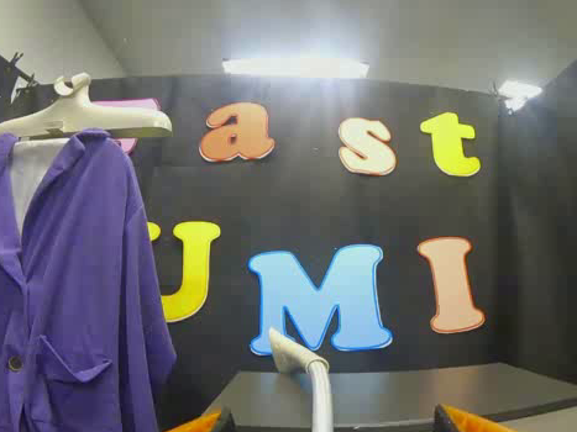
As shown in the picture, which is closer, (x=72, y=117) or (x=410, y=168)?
(x=72, y=117)

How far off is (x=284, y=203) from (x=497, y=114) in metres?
0.809

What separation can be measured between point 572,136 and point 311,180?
76.1 centimetres

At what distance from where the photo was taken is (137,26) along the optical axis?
2.553m

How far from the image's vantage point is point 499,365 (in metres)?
0.643

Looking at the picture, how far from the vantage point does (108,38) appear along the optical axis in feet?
8.713

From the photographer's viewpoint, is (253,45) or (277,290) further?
(253,45)

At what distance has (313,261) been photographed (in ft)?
3.402

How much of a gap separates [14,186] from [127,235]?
0.766 feet

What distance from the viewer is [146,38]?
8.906 feet

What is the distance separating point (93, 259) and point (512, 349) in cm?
97.5

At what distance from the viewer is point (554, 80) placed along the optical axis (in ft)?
3.227

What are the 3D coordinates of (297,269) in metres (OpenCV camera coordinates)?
(0.021, 0.157, 1.029)

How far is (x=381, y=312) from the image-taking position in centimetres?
96.7

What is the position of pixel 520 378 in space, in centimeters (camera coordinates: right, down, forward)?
(37.0, 29.9, 52.6)

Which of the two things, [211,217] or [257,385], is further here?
[211,217]

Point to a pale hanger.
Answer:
[77,115]

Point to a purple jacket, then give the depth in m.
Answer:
[48, 306], 0.453 m

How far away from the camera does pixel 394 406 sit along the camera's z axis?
46.3 cm
